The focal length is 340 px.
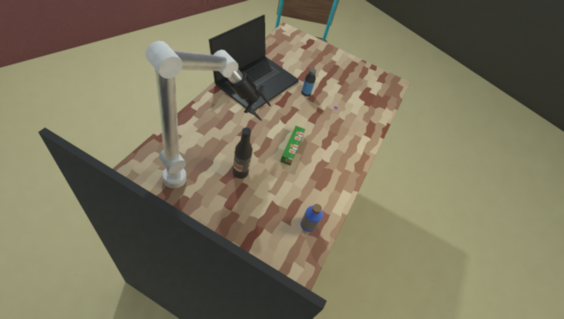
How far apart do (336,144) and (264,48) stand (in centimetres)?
61.8

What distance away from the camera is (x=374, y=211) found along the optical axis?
232.9cm

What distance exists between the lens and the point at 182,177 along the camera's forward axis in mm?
1164

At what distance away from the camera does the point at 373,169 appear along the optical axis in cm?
255.6

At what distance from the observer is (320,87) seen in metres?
1.644

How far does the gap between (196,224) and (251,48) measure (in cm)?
104.8

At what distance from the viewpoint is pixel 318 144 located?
4.648 feet

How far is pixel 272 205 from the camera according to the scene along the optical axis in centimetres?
120.2

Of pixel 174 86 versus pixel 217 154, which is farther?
pixel 217 154

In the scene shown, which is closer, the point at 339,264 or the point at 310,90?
the point at 310,90

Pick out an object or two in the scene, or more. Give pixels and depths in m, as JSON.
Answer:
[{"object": "bottle", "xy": [312, 218], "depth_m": 1.098}, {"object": "box", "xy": [292, 145], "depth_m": 1.335}, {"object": "laptop", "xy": [251, 61], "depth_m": 1.627}]

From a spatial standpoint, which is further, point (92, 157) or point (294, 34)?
point (294, 34)

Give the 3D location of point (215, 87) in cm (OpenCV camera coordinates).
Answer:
(-29.5, -32.2, 151.3)

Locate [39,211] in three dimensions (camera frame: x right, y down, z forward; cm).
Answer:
(-137.2, 29.5, 192.0)

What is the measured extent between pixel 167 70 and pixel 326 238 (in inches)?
29.02

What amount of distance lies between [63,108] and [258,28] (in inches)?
65.48

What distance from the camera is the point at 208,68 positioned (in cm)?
97.0

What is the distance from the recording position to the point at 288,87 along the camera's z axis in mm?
1587
